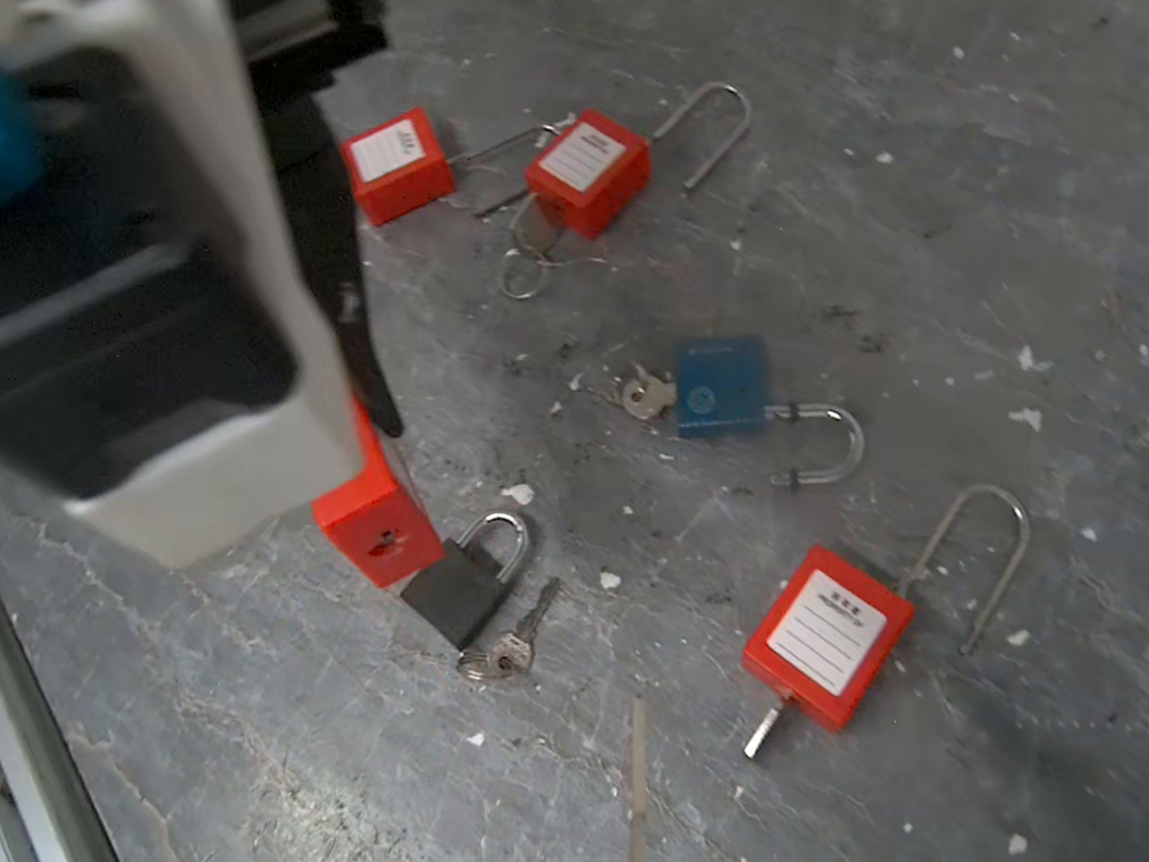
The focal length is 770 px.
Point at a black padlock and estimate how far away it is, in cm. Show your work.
Pixel: (458, 588)
Edge pixels: (430, 624), (525, 519)
Apparent size = sqrt((525 - 430)^2 + (624 - 519)^2) = 142 px
True size ≈ 5.2 cm
Depth = focal length * true size / apparent size = 770 * 5.2 / 142 = 28.2 cm
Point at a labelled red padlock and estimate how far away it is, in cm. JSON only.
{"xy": [397, 162], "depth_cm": 36.3}
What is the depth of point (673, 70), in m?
0.39
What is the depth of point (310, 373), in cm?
9.0
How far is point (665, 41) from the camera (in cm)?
39.6
